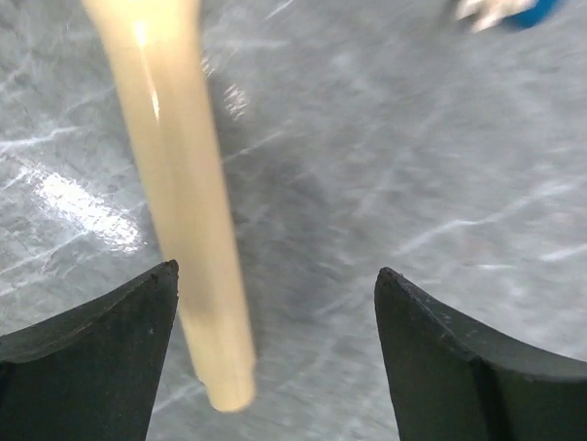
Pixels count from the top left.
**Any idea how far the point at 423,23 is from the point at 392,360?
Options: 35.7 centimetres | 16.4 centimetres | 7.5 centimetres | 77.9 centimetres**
16.4 centimetres

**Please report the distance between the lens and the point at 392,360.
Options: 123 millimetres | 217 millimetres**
123 millimetres

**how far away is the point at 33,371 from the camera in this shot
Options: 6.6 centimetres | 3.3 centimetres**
6.6 centimetres

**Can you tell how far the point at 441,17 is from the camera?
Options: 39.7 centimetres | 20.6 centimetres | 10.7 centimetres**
20.6 centimetres

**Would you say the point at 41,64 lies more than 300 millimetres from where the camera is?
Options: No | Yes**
No

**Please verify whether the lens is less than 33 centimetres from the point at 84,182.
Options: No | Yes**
Yes

